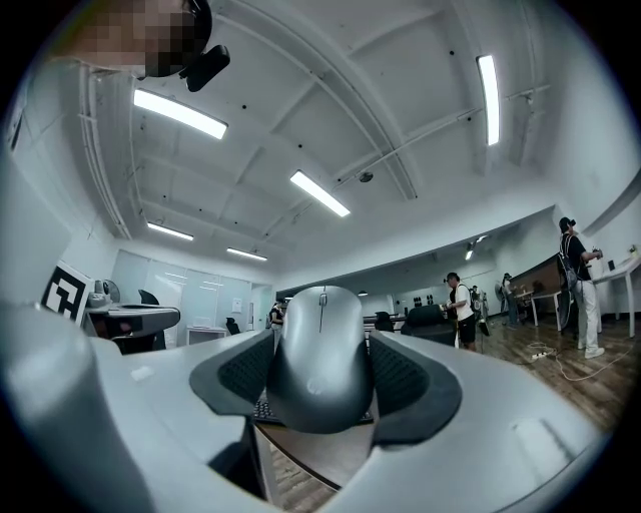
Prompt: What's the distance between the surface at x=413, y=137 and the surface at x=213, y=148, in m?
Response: About 3.577m apart.

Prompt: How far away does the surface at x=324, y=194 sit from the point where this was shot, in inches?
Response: 87.9in.

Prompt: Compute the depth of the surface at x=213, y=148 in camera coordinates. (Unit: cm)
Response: Close to 213.7cm.

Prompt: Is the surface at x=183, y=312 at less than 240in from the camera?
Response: yep

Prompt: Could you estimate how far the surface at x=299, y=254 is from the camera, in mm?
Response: I'd say 5541mm.

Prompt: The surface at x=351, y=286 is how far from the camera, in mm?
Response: Somewhere near 6381mm.

